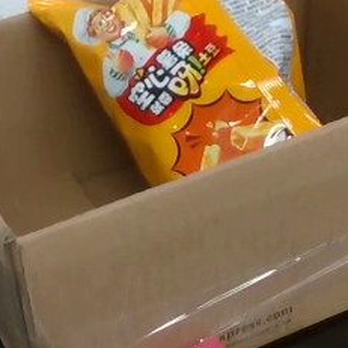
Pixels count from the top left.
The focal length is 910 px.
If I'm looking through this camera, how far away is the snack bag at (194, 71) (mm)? 562 millimeters
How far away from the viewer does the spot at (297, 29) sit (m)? 0.707 meters
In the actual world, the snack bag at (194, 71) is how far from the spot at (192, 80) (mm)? 6 millimeters
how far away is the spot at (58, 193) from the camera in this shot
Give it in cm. 67.2 centimeters
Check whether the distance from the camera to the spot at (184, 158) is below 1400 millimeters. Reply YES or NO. YES
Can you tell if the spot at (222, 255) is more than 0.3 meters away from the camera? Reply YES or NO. YES
